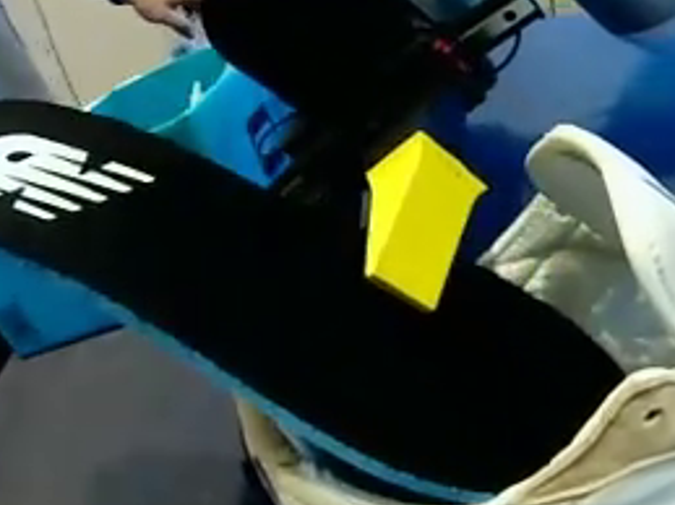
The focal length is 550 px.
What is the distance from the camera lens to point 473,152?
47.6 cm

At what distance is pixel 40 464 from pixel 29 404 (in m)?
0.09

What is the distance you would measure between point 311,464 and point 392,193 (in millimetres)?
81

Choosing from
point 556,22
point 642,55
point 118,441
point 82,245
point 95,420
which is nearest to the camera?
point 82,245

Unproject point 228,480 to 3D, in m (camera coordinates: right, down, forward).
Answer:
(-0.063, 0.115, 0.271)

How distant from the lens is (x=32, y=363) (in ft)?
1.56

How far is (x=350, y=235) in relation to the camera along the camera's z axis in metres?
0.14

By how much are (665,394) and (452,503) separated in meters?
0.06

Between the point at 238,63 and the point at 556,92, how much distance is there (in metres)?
0.44

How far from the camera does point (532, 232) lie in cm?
17.1

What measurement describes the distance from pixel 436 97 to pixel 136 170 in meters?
0.10

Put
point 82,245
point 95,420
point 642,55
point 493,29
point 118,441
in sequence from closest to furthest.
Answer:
point 82,245 → point 493,29 → point 118,441 → point 95,420 → point 642,55

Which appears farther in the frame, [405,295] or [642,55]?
[642,55]

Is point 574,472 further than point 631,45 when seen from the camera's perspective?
No

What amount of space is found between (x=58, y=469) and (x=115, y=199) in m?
0.30

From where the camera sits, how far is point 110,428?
34.6 cm

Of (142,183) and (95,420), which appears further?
(95,420)

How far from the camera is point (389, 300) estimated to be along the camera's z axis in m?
0.14

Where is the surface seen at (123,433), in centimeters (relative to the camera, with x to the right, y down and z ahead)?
(-14.9, 10.9, 33.6)

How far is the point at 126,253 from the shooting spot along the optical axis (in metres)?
0.12

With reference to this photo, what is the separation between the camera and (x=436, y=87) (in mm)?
183

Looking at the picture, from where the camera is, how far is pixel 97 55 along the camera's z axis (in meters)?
2.21

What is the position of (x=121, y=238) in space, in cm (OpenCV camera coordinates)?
(-4.9, -0.5, 11.9)
